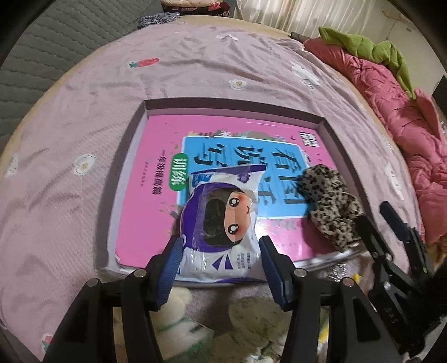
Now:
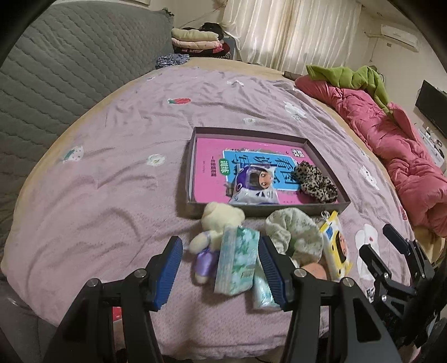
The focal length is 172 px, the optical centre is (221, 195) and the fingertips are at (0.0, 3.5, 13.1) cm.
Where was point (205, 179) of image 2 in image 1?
[142, 200]
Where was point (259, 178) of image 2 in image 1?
[226, 213]
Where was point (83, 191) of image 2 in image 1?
[16, 221]
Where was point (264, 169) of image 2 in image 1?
[238, 187]
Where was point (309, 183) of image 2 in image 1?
[327, 213]
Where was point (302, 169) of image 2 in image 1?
[318, 179]
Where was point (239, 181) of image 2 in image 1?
[186, 221]
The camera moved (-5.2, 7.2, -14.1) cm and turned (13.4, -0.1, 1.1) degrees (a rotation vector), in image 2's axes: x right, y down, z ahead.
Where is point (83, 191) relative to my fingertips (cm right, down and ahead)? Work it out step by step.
Same point in image 1: (16, 221)
Lens distortion: too large to triangulate
Depth by eye ≈ 23.1 cm
Right of the camera ≈ -24.5 cm
Down from the camera ≈ -0.5 cm
Offset = (right, down, depth) − fingertips = (-24.5, -0.5, 23.1) − (0.0, 3.5, 13.1) = (-24.5, -4.0, 10.0) cm
Between the fingers? no
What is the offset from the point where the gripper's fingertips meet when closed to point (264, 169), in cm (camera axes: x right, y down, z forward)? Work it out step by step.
Same point in image 1: (238, 187)
Lens distortion: small
Without the rotation = (238, 187) rotated by (-13.4, 0.1, -1.1) degrees = (239, 227)
Shift in y = 227 − 169 = 58 px
Pixels from centre = 227 − 195 = 32 px
Depth = (focal length × move down − pixels from centre × move ahead) / shift = (172 × 7.2 − 32 × (-14.1)) / 58 = (1238.4 − (-451.2)) / 58 = 1689.6 / 58 = 29.1 cm
Right of the camera ≈ 7.6 cm
Down from the camera ≈ -4.4 cm
Offset = (right, down, depth) − fingertips = (7.6, -4.4, 29.1) − (0.0, 3.5, 13.1) = (7.6, -7.9, 16.0) cm
Between the fingers? no
